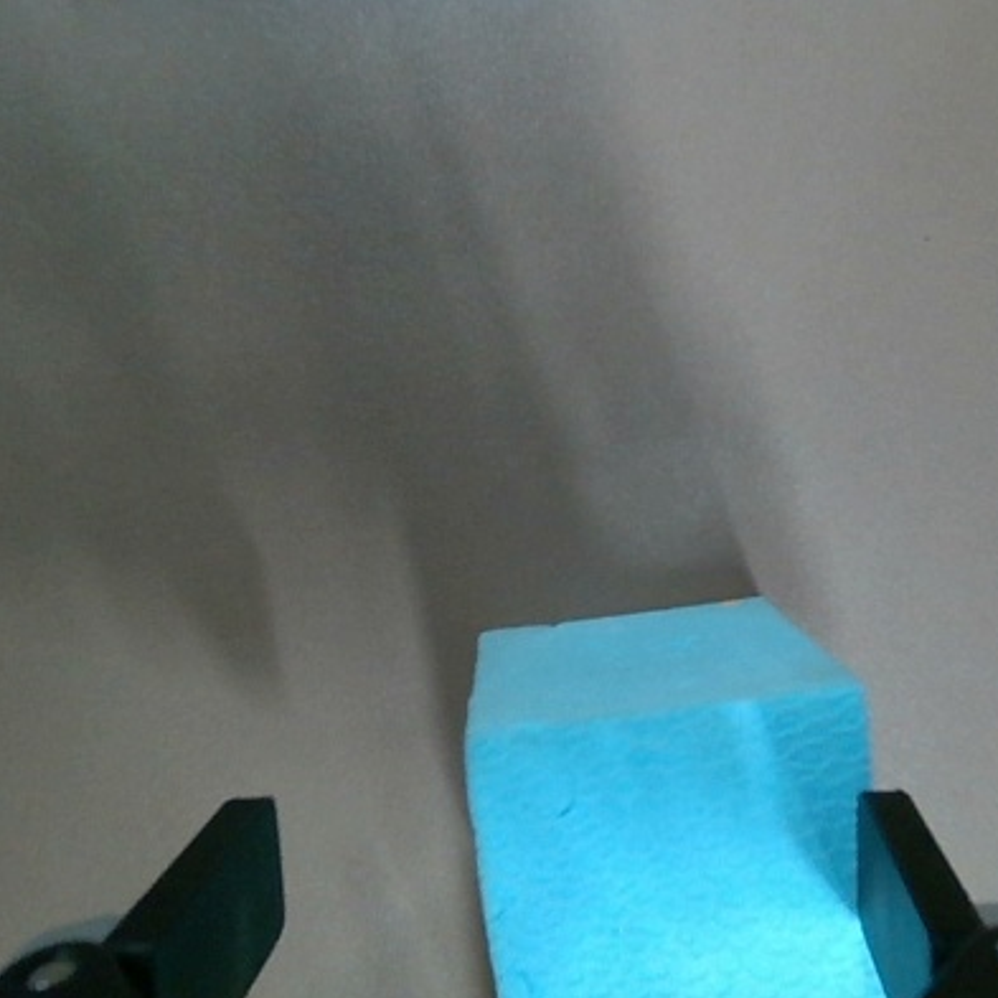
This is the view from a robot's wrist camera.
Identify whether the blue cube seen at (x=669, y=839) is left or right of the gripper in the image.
Right
